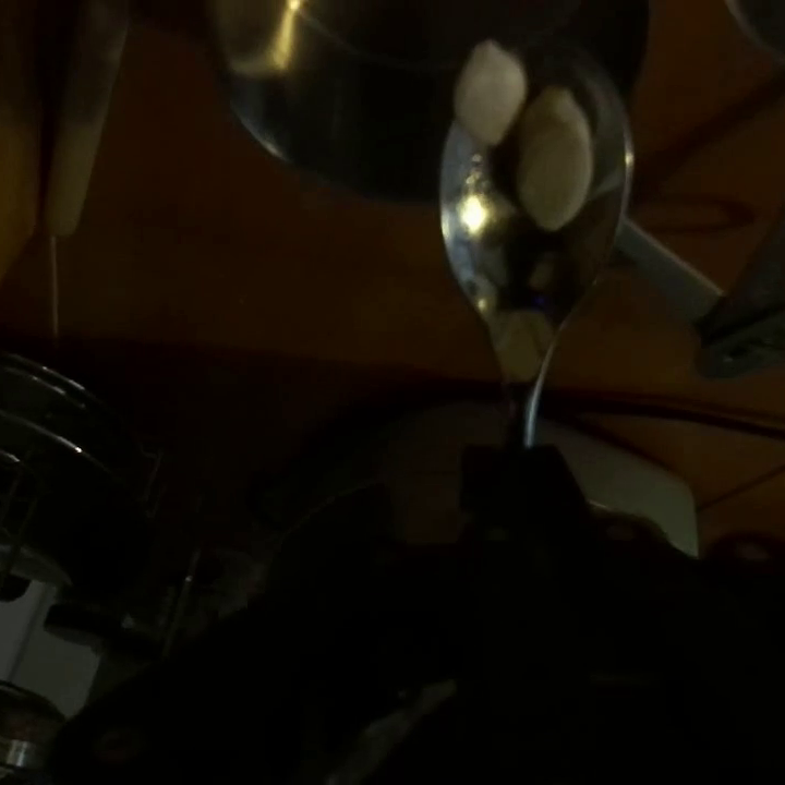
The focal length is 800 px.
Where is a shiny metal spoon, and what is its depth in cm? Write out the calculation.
Location: (527, 270)
Endpoints: (441, 213), (602, 267)
Apparent size = sqrt((602 - 441)^2 + (267 - 213)^2) = 170 px
Actual size ≈ 3.1 cm
Distance from the camera = focal length * actual size / apparent size = 800 * 3.1 / 170 = 14.6 cm
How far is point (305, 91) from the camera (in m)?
0.18
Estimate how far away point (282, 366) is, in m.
0.35
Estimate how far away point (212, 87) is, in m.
0.23
